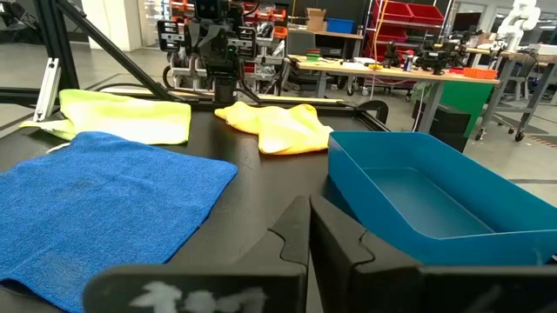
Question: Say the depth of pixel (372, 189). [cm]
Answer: 32.0

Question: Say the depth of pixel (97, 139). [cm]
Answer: 46.8

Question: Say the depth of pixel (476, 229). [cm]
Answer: 36.4

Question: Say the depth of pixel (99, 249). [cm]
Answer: 27.8

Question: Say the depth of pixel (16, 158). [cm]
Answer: 41.6

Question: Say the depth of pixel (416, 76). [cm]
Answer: 222.9

